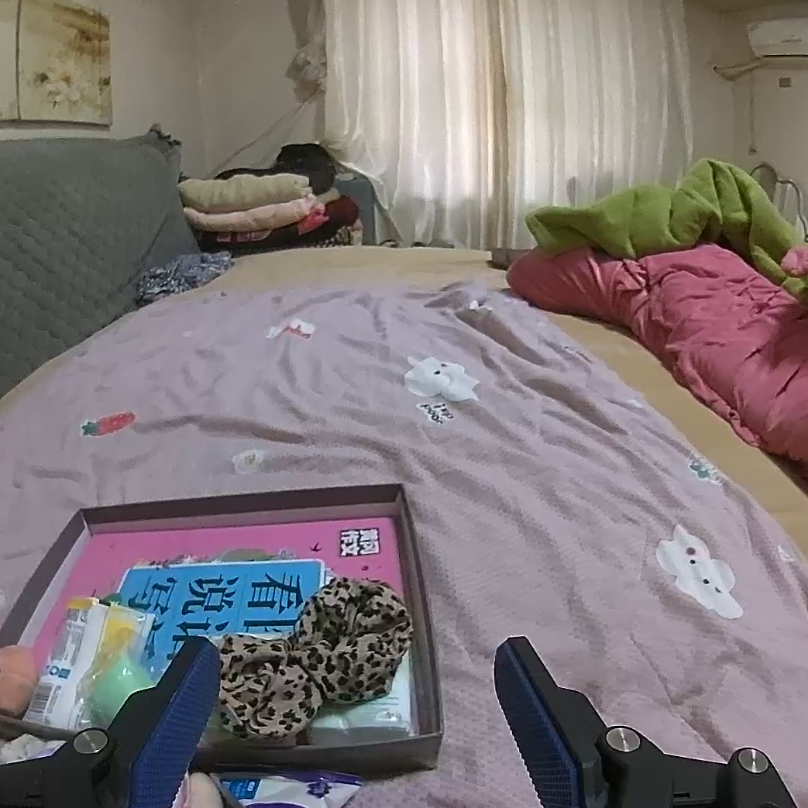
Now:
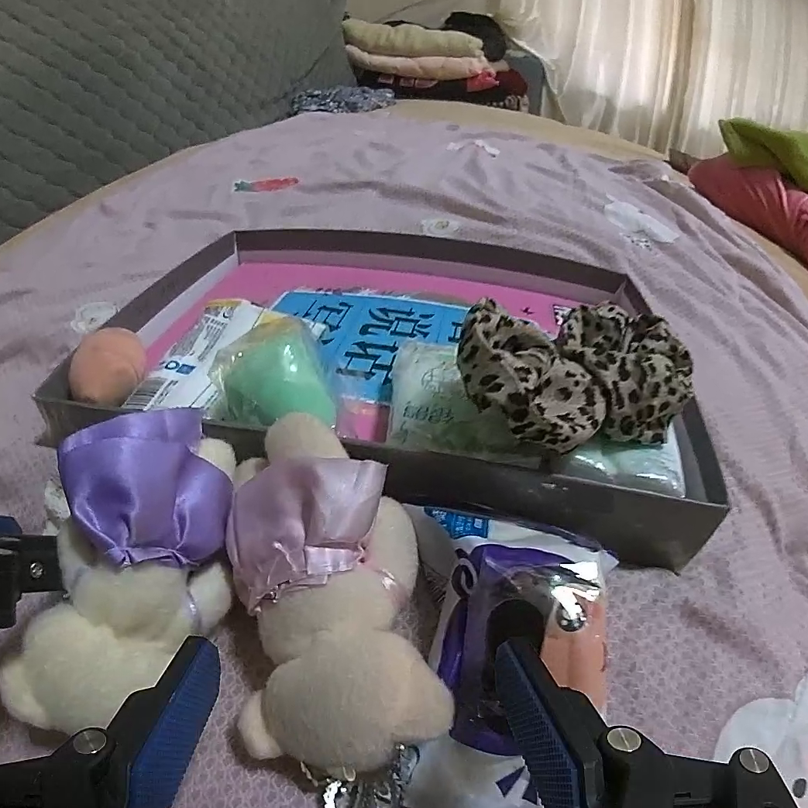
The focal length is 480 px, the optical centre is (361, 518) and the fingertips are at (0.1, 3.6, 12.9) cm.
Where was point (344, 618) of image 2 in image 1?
out of view
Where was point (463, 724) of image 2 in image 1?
out of view
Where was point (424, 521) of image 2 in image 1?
[221, 788]
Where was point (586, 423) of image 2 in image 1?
[302, 715]
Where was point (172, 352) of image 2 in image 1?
[52, 656]
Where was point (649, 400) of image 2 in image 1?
[356, 678]
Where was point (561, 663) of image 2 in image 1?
out of view
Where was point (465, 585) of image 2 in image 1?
out of view
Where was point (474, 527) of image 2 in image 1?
[246, 791]
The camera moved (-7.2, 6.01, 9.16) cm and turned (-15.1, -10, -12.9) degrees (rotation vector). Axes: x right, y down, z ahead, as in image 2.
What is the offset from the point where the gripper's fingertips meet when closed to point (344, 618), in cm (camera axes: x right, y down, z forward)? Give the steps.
Same point in image 1: out of view, so can't triangulate
Depth ≈ 12.7 cm
Right of the camera = (x − centre x) × depth / focal length = (344 − 361) × 12.7 / 480 = -0.4 cm
Down from the camera = (y − centre y) × depth / focal length = (618 − 518) × 12.7 / 480 = 2.6 cm
Offset = (right, down, depth) − fingertips = (-0.4, 2.6, 12.7) − (0.1, 3.6, 12.9) = (-0.5, -1.0, -0.2) cm
Is that point where the fingertips would close? yes
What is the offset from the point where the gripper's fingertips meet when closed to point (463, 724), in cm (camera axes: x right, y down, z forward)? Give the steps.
Same point in image 1: out of view, so can't triangulate
Depth ≈ 12.7 cm
Right of the camera ≈ 3.0 cm
Down from the camera ≈ 5.9 cm
Offset = (right, down, depth) − fingertips = (3.0, 5.9, 12.7) − (0.1, 3.6, 12.9) = (2.9, 2.3, -0.2) cm
Is that point where the fingertips would close? no
